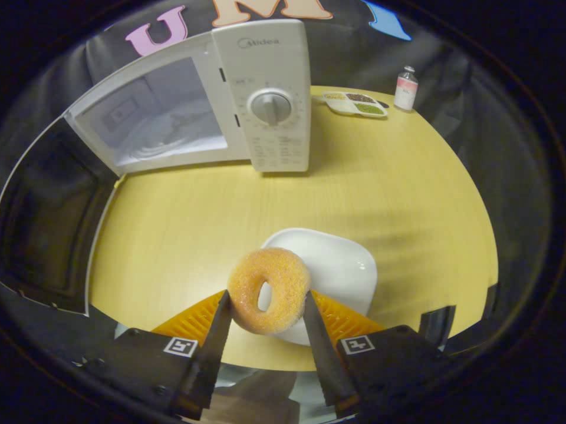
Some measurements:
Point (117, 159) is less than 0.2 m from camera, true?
no
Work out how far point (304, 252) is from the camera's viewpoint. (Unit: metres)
~0.213 m
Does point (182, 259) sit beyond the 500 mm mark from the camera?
no
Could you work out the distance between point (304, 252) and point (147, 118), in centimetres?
~53.5 cm
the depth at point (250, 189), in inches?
~10.8 in
